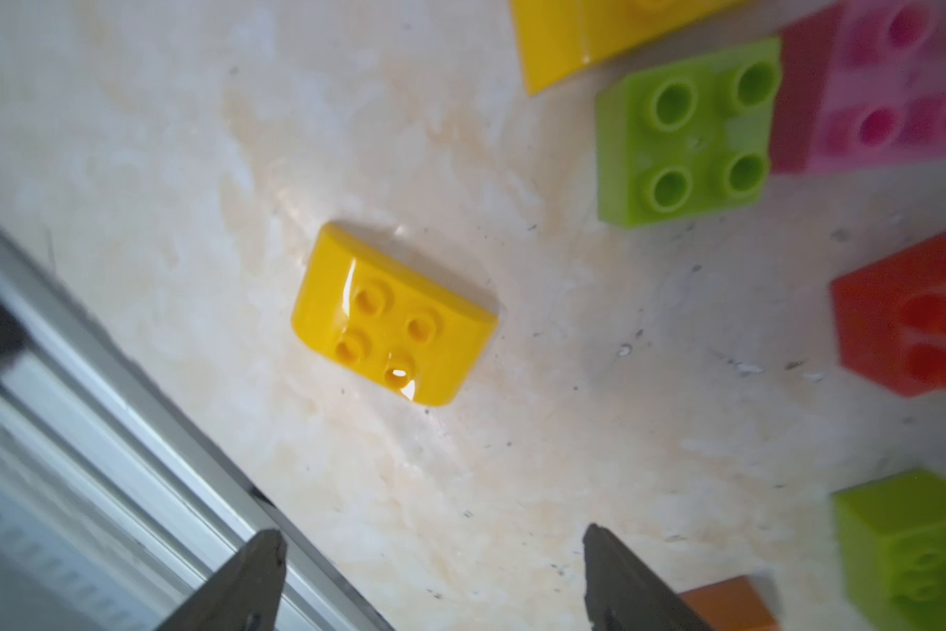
Is the Euclidean distance from the gripper fingertips to the lime brick near (685, 116) greater than 5cm? (Y/N)
Y.
In terms of the image's left and right, which way does the lime brick near (685, 116) go to reach the yellow lego brick near (383, 321)?
left
Is the yellow lego brick near (383, 321) located up or down from the lime brick near (685, 116), as seen in the picture?
down
